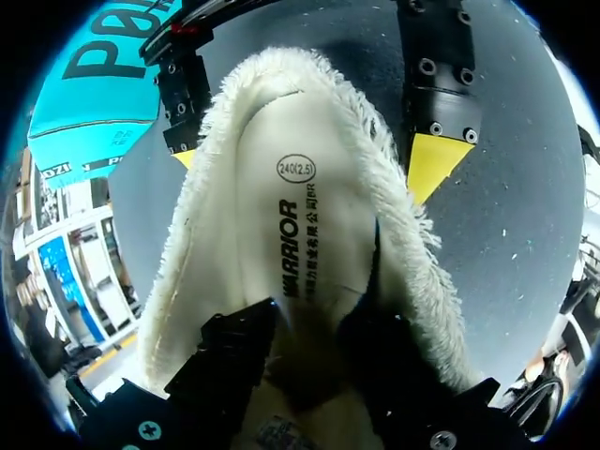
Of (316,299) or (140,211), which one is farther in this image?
(140,211)

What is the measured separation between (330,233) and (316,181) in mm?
22

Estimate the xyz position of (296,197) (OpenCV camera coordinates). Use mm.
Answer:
(-3, -13, 79)

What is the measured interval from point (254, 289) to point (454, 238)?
103 millimetres

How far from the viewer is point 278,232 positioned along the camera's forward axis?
8.5cm

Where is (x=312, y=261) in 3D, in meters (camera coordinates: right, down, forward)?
(0.003, 0.013, 0.085)

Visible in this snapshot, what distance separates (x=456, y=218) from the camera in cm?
7.5

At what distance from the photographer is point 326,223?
3.15 inches

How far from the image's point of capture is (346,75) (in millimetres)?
76

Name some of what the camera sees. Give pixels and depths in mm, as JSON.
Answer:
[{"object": "white fleece-edged insole", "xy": [300, 217], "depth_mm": 81}]

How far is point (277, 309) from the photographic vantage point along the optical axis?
9.3cm

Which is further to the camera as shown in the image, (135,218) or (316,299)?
(135,218)

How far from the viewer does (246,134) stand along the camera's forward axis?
7.4cm

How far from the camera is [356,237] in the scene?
3.08 inches

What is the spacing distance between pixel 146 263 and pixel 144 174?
0.137 metres

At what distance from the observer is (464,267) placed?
7.8 cm

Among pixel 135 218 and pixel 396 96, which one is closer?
pixel 396 96

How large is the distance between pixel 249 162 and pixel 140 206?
21.9 centimetres
